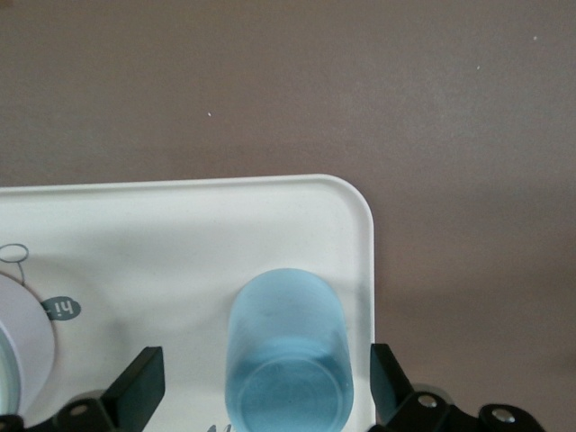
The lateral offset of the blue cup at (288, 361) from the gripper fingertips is 0.9 cm to the right.
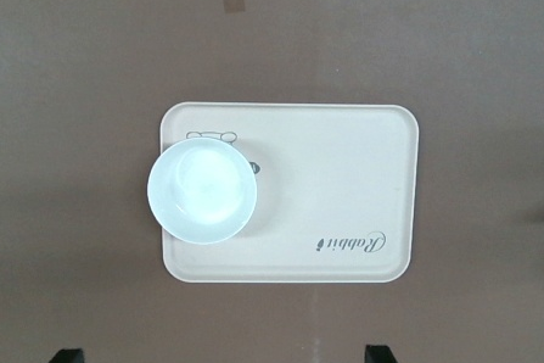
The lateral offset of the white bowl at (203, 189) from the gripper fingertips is 5.2 cm to the left.
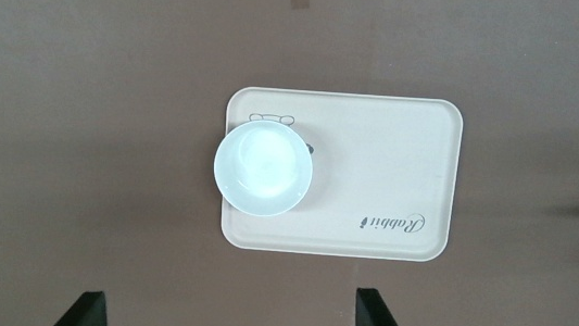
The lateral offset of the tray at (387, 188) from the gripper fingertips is 18.0 cm to the right.
